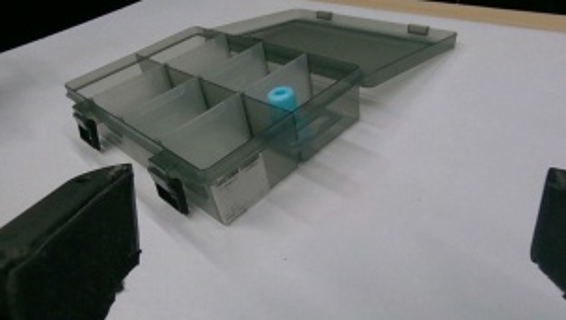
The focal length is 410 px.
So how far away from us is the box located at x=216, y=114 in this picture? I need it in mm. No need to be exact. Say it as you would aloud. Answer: Two hundred fifty-four millimetres
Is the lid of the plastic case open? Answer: Yes, it's open.
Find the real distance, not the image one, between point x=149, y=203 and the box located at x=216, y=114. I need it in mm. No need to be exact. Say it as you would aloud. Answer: Seventy millimetres
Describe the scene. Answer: A see-through grey plastic organiser box with dividers sits open on a white surface, with a small light blue object in one of its compartments. Dark gripper fingers show at the left and right edges of the view.
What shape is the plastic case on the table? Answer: It is a shallow rectangular box.
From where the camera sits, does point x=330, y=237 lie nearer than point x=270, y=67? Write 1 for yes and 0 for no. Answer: 1
